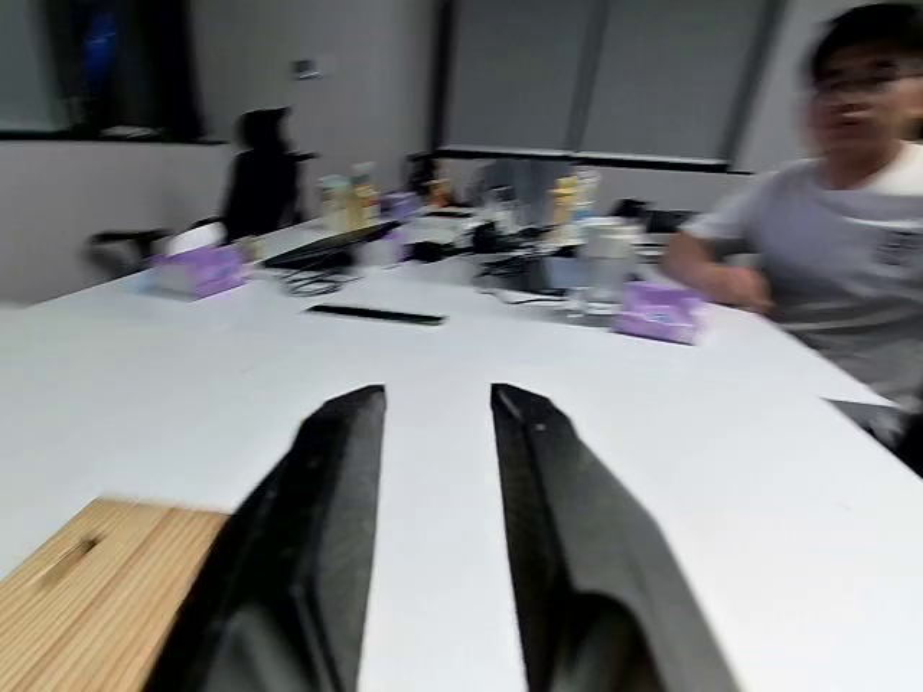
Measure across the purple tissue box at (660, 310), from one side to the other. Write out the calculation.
Physical size: about 8.5 cm
Edge pixels: (655, 338), (665, 285)
Apparent size = sqrt((665 - 655)^2 + (338 - 285)^2) = 54 px
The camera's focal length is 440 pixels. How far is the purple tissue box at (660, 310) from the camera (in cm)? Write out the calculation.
Depth = focal length * physical size / apparent size = 440 * 8.5 / 54 = 69.3 cm
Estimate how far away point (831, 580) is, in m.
0.282
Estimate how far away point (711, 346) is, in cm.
63.6
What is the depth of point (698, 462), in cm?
38.9
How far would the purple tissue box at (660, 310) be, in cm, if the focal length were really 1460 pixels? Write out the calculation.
Depth = focal length * physical size / apparent size = 1460 * 8.5 / 54 = 229.8 cm
